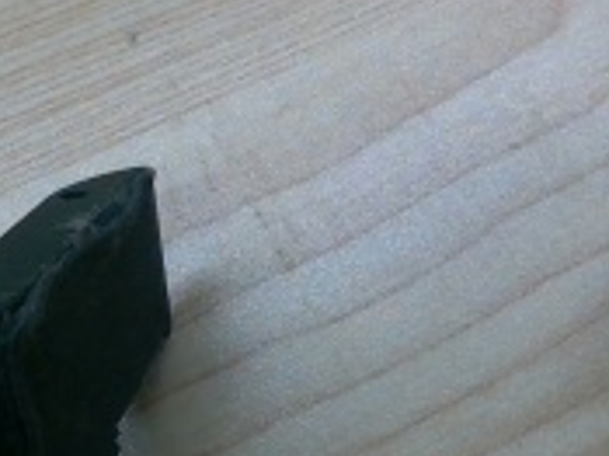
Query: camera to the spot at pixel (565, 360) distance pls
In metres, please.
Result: 0.097 m
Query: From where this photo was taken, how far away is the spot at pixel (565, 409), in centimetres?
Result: 9.4 cm
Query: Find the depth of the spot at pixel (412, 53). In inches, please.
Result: 4.7 in
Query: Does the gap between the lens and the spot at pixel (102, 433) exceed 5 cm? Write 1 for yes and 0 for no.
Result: 1
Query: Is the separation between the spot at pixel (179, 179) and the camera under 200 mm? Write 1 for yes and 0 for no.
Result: 1
